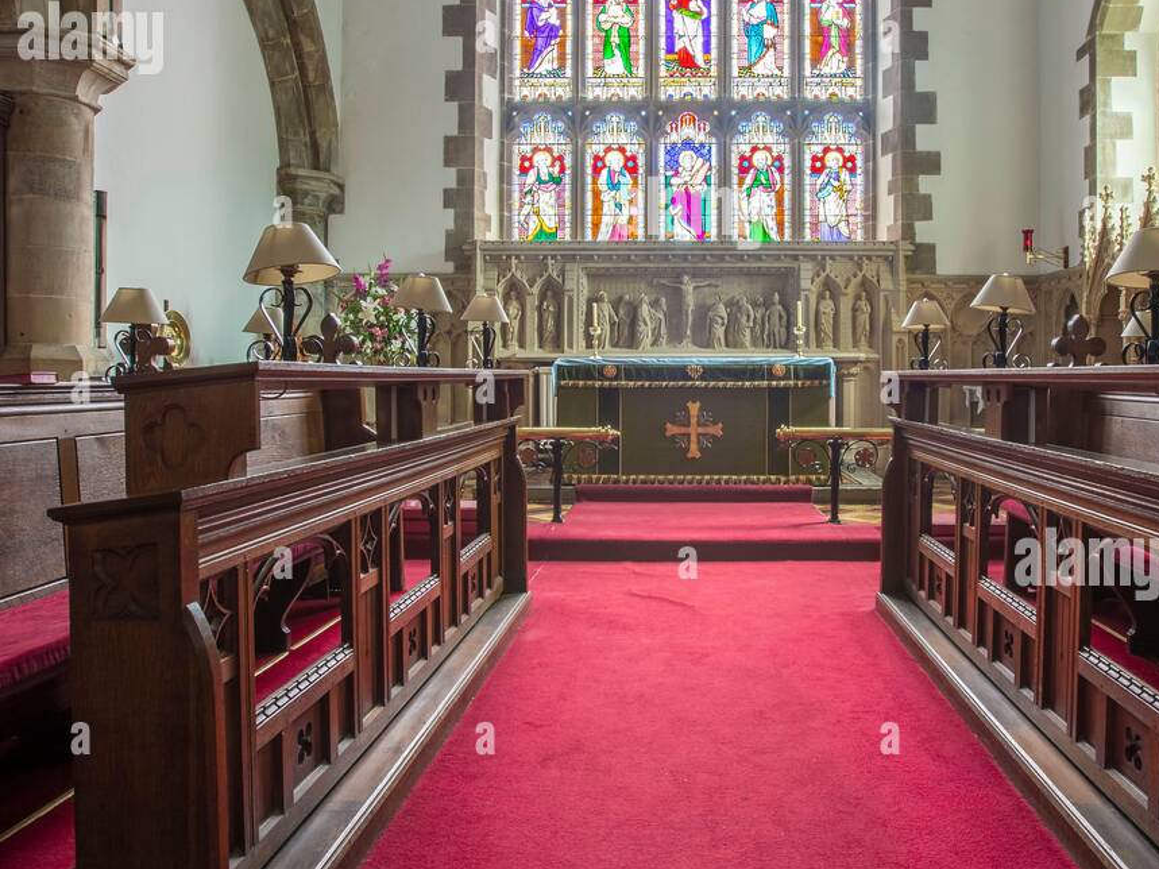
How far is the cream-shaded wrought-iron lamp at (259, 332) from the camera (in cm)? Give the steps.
Opposite edges: (261, 304), (272, 360)
Actual size ≈ 32.6 cm
Size in pixels = sqrt((272 - 261)^2 + (360 - 304)^2) = 57 px
Focal length ≈ 1120 px
Depth = focal length * actual size / size in pixels = 1120 * 32.6 / 57 = 640.6 cm
